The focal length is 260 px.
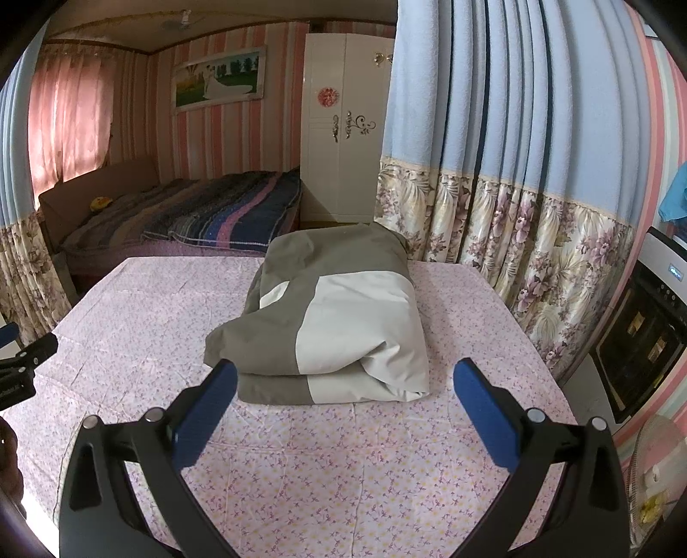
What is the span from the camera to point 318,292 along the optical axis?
36.3cm

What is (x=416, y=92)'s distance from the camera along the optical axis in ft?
1.463

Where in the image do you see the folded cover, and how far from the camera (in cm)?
[339, 326], 28.2 cm

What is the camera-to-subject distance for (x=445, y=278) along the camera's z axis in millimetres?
581

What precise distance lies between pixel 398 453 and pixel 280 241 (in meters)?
0.396

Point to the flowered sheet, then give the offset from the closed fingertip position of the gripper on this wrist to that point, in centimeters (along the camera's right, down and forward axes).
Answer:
[344, 472], offset (-0.1, 16.6, 9.8)

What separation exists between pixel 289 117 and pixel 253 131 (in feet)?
1.593

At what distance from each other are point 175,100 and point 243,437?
155.32 inches

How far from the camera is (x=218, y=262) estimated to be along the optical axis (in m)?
0.611

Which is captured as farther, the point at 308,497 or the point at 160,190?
the point at 160,190

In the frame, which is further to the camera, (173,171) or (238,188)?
(173,171)

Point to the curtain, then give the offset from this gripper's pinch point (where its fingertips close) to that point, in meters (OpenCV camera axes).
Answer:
(494, 193), offset (0.373, -0.256, 0.426)

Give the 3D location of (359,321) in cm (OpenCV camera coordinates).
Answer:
(1.6, 4.3, 28.6)

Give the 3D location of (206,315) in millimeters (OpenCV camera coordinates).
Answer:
(-254, 61, 439)

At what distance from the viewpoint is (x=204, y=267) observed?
586 mm

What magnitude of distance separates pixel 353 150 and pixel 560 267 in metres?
2.277

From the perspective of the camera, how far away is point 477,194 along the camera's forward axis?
586 mm

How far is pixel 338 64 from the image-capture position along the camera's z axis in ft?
6.358

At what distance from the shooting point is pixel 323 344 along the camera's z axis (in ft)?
0.885
